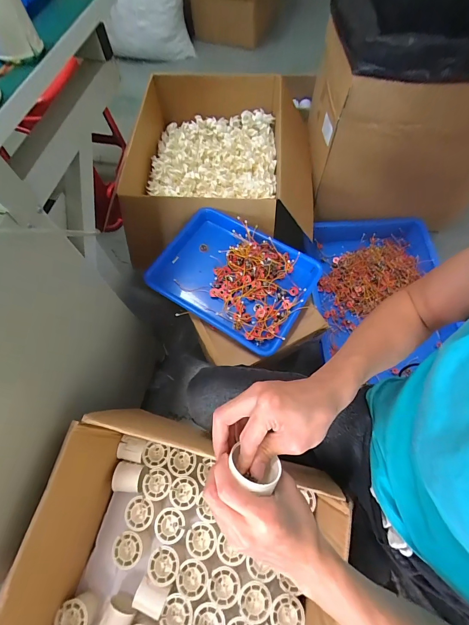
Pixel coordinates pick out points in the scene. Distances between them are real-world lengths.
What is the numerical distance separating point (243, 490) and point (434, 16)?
0.926 m

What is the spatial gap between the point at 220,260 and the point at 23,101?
76.2 centimetres

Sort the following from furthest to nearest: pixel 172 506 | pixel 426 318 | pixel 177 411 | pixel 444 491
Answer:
pixel 177 411, pixel 172 506, pixel 426 318, pixel 444 491

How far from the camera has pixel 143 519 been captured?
563 mm

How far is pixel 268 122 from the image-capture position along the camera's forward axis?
3.392ft

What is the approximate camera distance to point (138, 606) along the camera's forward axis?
1.702 feet

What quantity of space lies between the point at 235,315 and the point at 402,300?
0.319 meters

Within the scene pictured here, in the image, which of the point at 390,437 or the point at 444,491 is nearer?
the point at 444,491

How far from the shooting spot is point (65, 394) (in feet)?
2.552

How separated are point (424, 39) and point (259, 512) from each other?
2.885 feet

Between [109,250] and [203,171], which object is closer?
[203,171]

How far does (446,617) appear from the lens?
0.415 meters

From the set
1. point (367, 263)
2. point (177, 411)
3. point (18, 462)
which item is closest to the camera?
point (18, 462)

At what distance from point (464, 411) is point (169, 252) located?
2.016ft

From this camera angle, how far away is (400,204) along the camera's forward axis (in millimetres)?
1006

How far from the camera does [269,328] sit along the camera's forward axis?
24.67 inches

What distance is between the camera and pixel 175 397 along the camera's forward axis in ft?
2.991

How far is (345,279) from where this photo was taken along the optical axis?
101.6cm

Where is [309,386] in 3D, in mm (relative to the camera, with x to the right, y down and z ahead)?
(76, 75, 308)

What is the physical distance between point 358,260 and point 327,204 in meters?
0.213

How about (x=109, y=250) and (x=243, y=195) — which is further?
(x=109, y=250)

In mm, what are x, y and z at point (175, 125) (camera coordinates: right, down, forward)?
(-213, -668, 1086)

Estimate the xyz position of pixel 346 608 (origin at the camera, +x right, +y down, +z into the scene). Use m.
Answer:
(0.102, 0.270, 0.277)
